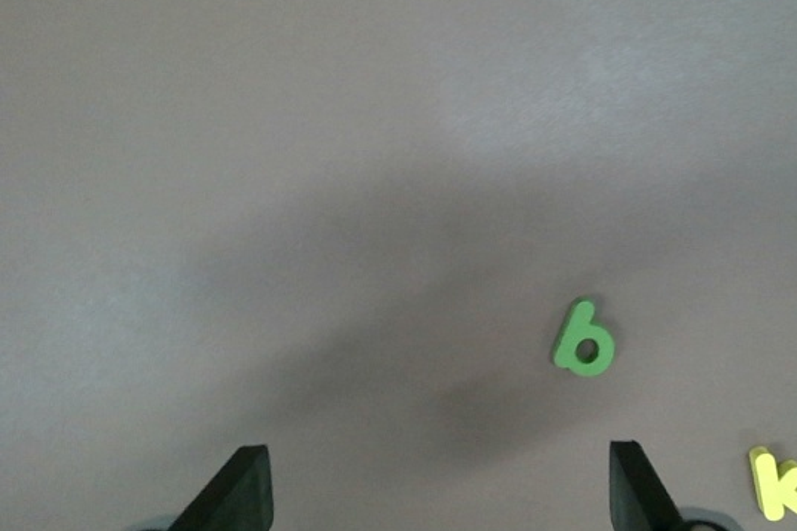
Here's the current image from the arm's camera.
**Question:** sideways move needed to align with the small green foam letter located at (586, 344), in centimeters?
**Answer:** Right: 6.1 cm

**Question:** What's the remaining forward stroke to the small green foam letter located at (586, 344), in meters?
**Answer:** 0.097 m

